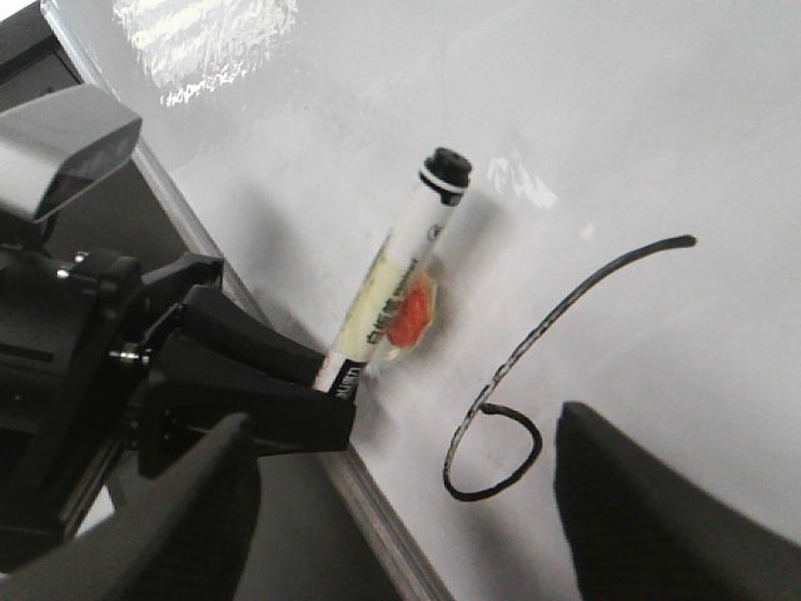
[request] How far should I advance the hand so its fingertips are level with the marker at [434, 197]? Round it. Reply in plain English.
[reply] The forward distance from the fingertips along the gripper's pointing direction to the marker is 10 centimetres.
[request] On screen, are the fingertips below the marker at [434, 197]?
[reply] Yes.
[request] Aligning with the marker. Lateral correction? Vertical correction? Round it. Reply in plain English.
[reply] In the wrist camera view, aligning the jaws with the marker takes a move of 1 centimetre right and 3 centimetres up.
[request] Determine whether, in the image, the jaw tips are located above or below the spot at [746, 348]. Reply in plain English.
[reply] The jaw tips appear below the spot at [746, 348] in the image.
